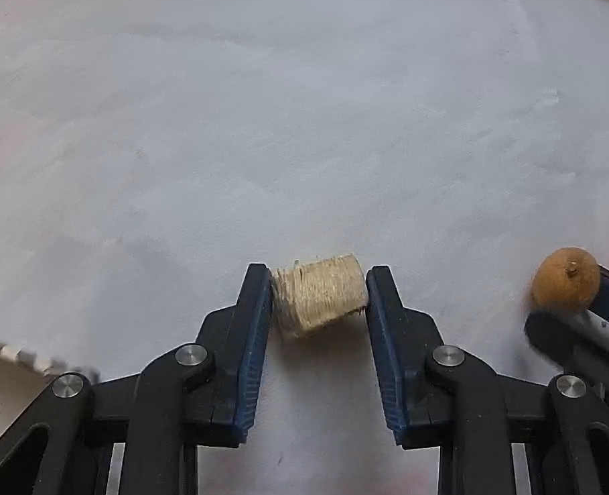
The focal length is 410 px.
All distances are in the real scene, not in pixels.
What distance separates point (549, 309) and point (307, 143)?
10.5 cm

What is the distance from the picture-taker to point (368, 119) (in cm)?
15.4

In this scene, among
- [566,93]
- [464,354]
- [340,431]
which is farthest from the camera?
[566,93]

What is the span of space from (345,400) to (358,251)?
0.167 feet

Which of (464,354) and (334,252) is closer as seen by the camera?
(464,354)

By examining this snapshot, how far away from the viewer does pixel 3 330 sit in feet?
0.391

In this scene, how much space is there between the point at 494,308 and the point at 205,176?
116 millimetres

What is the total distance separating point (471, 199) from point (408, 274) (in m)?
0.041

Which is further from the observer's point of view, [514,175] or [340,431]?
[514,175]

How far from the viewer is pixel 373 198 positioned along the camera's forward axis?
0.479 feet

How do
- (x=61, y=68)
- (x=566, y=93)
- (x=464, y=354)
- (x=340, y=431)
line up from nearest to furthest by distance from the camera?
1. (x=464, y=354)
2. (x=340, y=431)
3. (x=61, y=68)
4. (x=566, y=93)

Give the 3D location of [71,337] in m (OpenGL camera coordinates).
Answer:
(-0.079, -0.033, -0.123)

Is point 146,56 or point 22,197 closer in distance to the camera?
point 22,197

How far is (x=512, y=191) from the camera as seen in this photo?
153 mm

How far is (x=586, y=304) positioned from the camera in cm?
12.5

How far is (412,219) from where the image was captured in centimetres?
14.6

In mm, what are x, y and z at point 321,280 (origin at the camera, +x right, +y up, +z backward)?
(4, -9, -110)

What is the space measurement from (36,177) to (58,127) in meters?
0.023

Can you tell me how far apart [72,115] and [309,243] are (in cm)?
10.8

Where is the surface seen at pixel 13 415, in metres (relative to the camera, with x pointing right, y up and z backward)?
(-0.099, -0.063, -0.108)

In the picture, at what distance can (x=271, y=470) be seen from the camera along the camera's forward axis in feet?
0.394

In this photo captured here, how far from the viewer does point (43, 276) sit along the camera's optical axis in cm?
12.6

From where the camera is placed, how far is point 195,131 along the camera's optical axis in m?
0.145
